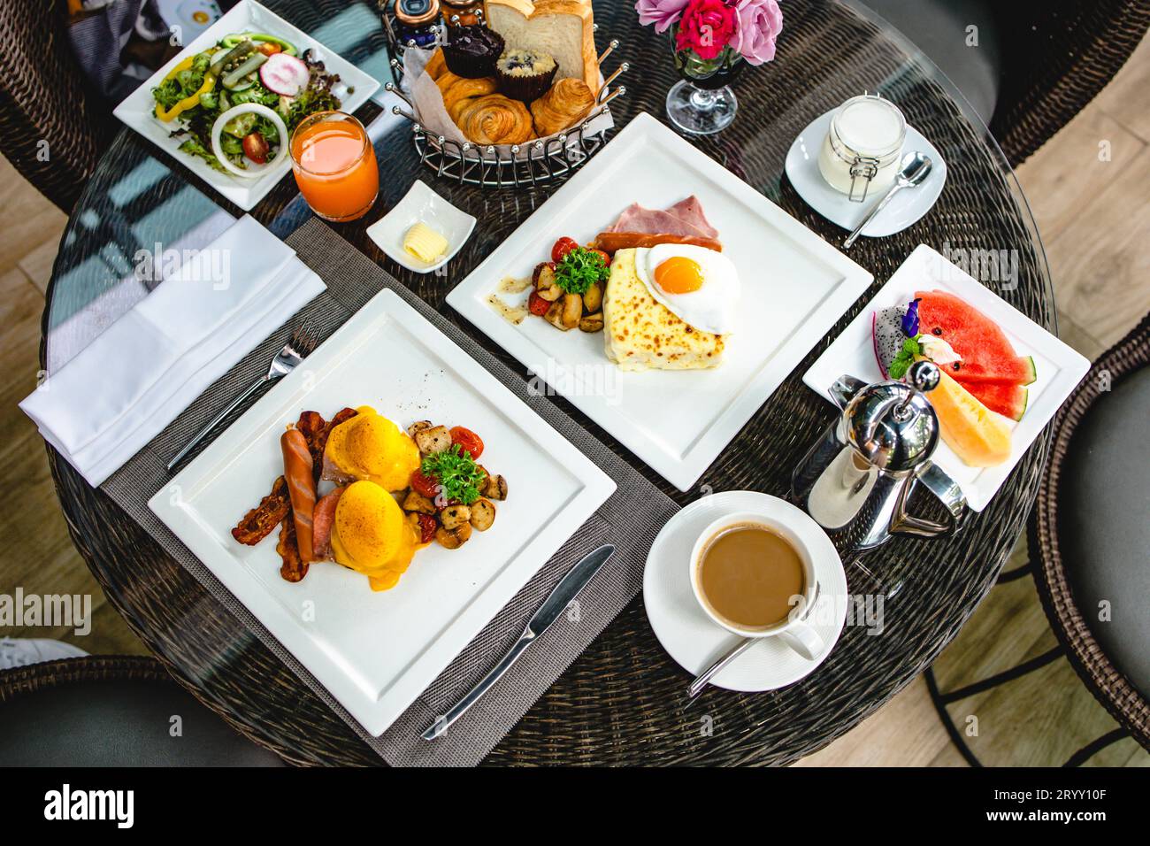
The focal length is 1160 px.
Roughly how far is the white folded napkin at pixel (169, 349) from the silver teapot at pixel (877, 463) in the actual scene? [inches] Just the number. 25.2
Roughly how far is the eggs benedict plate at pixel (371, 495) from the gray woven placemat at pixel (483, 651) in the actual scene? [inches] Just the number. 6.5
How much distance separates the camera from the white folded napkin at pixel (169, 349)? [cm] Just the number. 107.2
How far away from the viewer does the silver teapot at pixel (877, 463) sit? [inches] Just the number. 36.7
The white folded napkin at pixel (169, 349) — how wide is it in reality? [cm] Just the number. 9.8
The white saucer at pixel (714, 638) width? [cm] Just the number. 17.6
